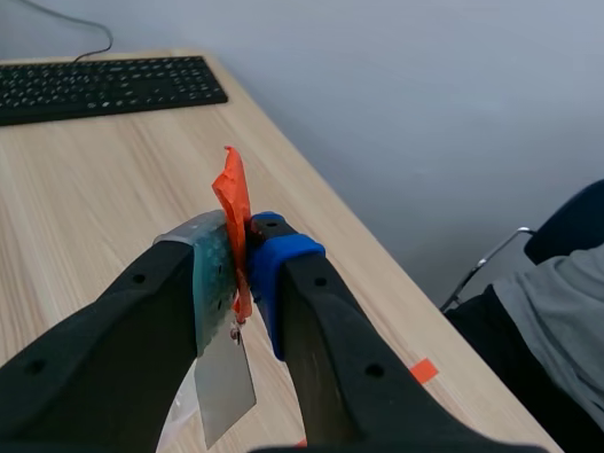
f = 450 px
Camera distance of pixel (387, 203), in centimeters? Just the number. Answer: 101.0
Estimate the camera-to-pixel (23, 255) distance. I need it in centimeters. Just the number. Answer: 44.0
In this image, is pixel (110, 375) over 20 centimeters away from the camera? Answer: no
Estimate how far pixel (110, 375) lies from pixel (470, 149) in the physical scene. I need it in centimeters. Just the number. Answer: 90.9
